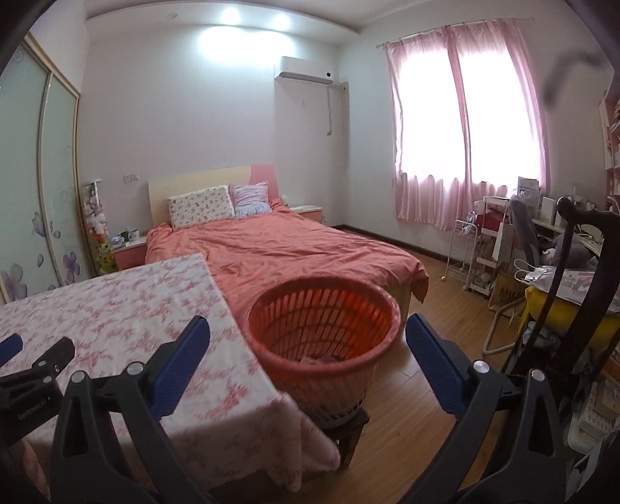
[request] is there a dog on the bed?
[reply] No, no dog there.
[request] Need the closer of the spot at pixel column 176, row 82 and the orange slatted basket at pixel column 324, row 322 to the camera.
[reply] the orange slatted basket at pixel column 324, row 322
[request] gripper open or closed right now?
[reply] The gripper is open.
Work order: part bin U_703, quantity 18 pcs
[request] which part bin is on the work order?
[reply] U_703
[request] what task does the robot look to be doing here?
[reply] It seems to be reaching for or handling the red plastic basket in a bedroom.
